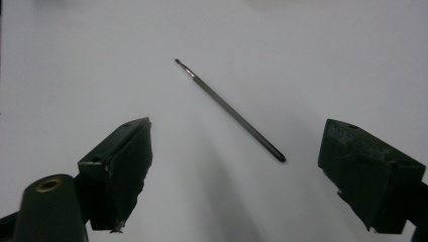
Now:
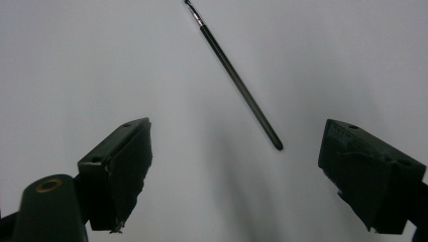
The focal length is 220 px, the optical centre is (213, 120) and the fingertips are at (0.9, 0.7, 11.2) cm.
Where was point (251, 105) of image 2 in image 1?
[248, 128]
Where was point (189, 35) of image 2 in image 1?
[182, 84]
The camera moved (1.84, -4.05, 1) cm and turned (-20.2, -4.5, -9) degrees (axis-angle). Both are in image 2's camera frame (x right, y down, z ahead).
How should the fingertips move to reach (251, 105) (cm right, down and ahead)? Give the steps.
Match in image 1: (248, 128)
Lens distortion: small
Corrected for the turn = (248, 128) rotated by (20.2, 4.5, 9) degrees = (273, 55)
Disparity in y = 55 − 105 = -50 px
Pixels from centre = 55 − 120 = -65 px
Depth = (focal length × move down − pixels from centre × move ahead) ÷ disparity = (220 × (-4.05) − (-65) × 1) ÷ (-50) = (-891 − (-65)) ÷ (-50) = -826 ÷ (-50) = 16.5 cm
Right of the camera = (x − centre x) × depth ÷ focal length = (251 − 213) × 16.5 ÷ 220 = 2.9 cm
Down from the camera = (y − centre y) × depth ÷ focal length = (105 − 120) × 16.5 ÷ 220 = -1.1 cm
From the fingertips = (right, down, depth) − fingertips = (2.9, -1.1, 16.5) − (0.9, 0.7, 11.2) = (2.0, -1.8, 5.3) cm
Between the fingers? no
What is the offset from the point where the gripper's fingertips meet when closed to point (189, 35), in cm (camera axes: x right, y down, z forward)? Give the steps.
Match in image 1: (182, 84)
Lens distortion: small
Corrected for the turn = (182, 84) rotated by (20.2, 4.5, 9) degrees = (210, -7)
Disparity in y = -7 − 35 = -42 px
Pixels from centre = -7 − 120 = -127 px
Depth = (focal length × move down − pixels from centre × move ahead) ÷ disparity = (220 × (-4.05) − (-127) × 1) ÷ (-42) = (-891 − (-127)) ÷ (-42) = -764 ÷ (-42) = 18.2 cm
Right of the camera = (x − centre x) × depth ÷ focal length = (189 − 213) × 18.2 ÷ 220 = -2.0 cm
Down from the camera = (y − centre y) × depth ÷ focal length = (35 − 120) × 18.2 ÷ 220 = -7.0 cm
From the fingertips = (right, down, depth) − fingertips = (-2.0, -7.0, 18.2) − (0.9, 0.7, 11.2) = (-2.9, -7.7, 7.0) cm
Between the fingers? no
